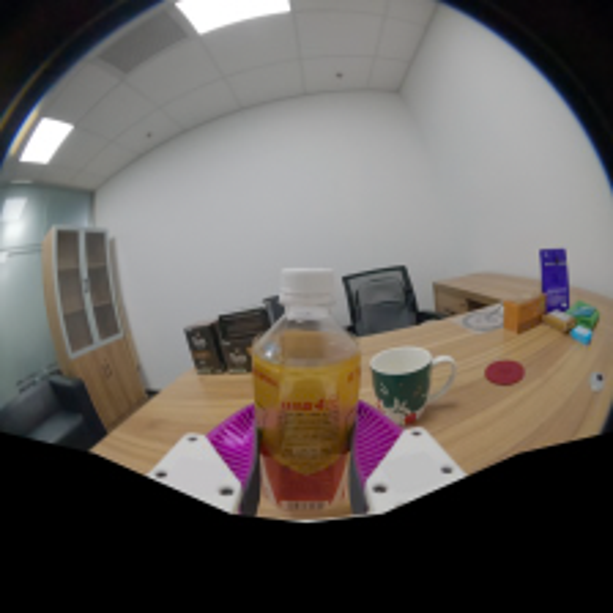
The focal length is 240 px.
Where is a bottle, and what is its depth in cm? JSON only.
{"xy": [305, 373], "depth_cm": 9.2}
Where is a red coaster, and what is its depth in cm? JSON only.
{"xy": [502, 373], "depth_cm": 30.1}
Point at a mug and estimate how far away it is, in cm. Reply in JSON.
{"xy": [400, 376], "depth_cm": 26.3}
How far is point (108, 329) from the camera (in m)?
1.601
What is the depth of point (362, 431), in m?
0.101
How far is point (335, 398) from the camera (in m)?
0.095
